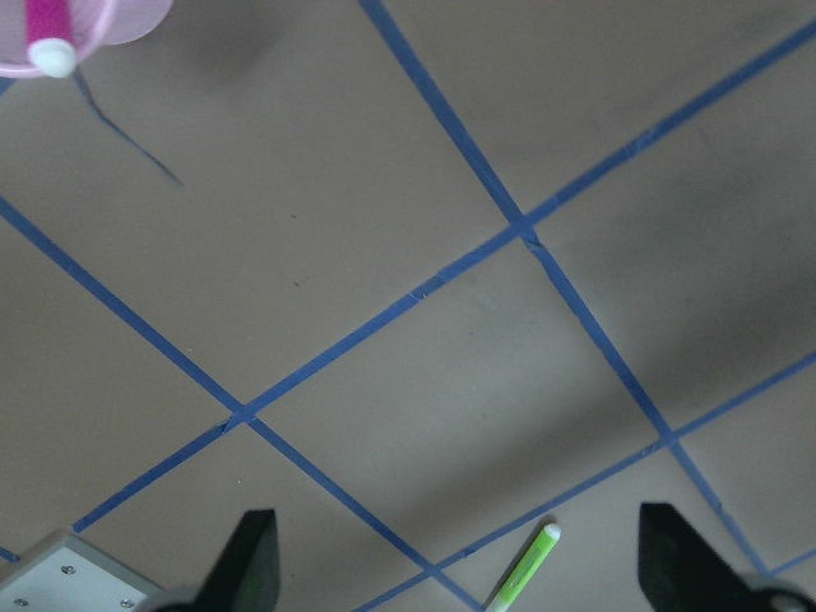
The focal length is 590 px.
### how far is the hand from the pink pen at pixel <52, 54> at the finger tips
8 inches

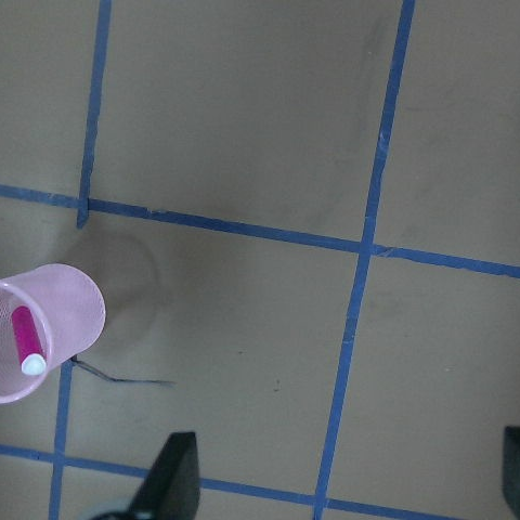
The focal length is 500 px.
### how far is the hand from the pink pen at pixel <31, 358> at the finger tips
10 inches

